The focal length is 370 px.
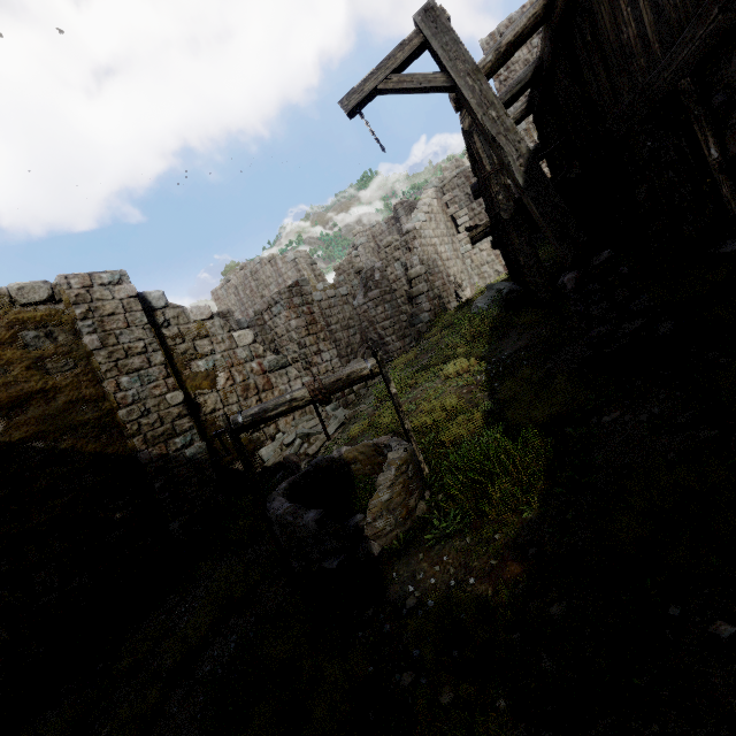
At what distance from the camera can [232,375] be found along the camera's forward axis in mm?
10055

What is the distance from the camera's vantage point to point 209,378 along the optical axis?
9.55m

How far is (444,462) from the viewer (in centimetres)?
485

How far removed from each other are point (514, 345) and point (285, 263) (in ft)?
70.8

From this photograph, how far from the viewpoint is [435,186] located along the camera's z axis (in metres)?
22.8

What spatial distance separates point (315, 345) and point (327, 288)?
1310 centimetres

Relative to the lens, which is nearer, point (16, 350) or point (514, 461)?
point (514, 461)

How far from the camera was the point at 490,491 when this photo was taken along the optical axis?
351 cm

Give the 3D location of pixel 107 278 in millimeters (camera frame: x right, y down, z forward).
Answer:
(-5784, -1979, 8172)

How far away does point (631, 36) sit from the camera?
529 cm

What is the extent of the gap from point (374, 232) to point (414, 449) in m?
29.9

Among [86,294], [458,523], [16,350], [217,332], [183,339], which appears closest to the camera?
[458,523]

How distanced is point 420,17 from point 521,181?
2.26m

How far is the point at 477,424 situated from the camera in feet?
16.7

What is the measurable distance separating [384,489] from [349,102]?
4.82 metres

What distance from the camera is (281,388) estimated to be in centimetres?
1111

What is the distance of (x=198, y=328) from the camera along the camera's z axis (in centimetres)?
969

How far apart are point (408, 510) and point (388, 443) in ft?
3.83

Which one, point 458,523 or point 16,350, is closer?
point 458,523

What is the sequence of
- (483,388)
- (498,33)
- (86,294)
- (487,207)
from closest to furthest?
(483,388) → (86,294) → (487,207) → (498,33)

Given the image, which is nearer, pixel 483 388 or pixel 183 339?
pixel 483 388

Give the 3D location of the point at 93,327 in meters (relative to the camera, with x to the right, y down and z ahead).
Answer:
(-5.78, -0.86, 7.76)

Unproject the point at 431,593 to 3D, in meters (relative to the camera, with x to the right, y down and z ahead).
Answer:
(0.51, 1.79, 2.92)
